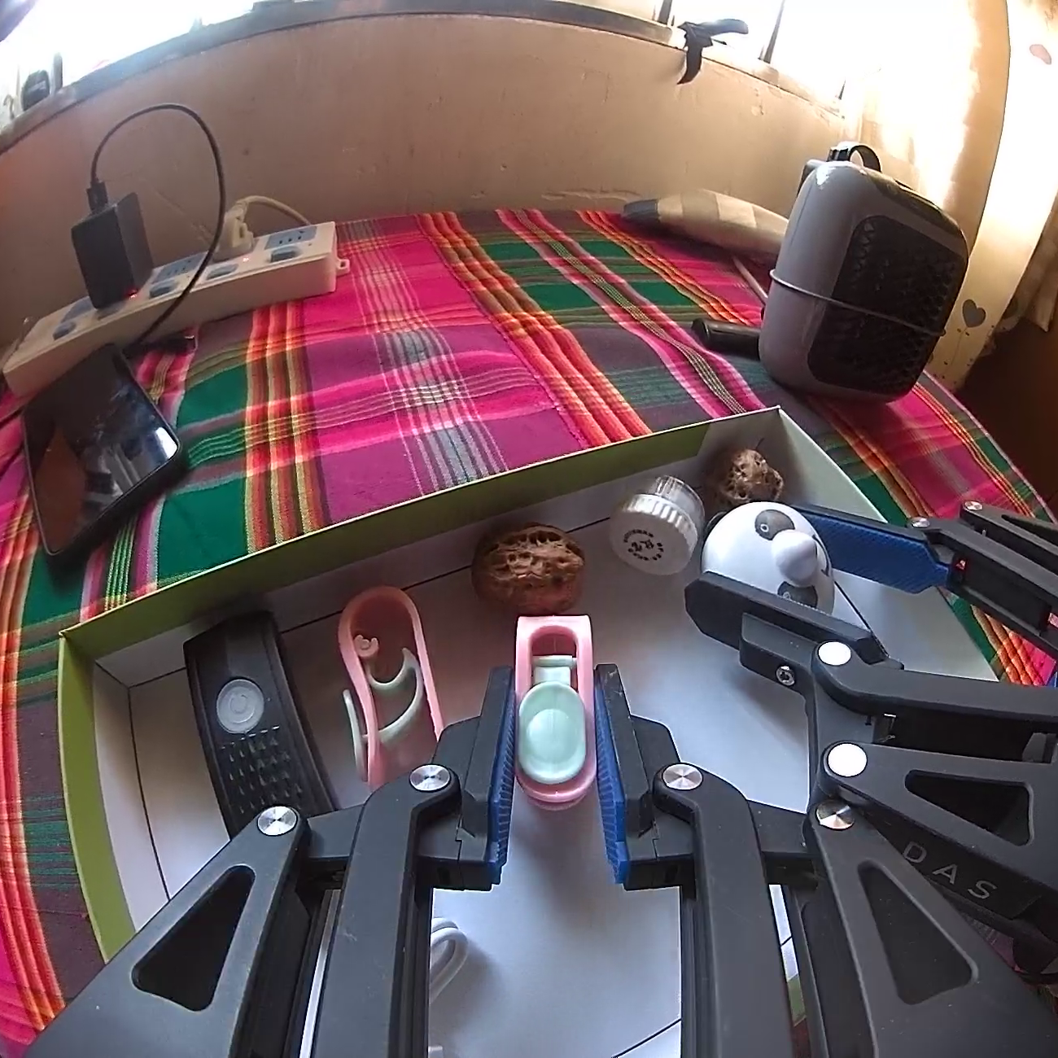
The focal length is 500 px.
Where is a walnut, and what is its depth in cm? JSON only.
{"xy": [527, 570], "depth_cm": 12.4}
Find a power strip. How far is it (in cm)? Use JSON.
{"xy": [288, 266], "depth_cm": 22.1}
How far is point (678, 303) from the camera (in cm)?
28.8
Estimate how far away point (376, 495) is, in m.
0.160
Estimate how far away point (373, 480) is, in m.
0.164
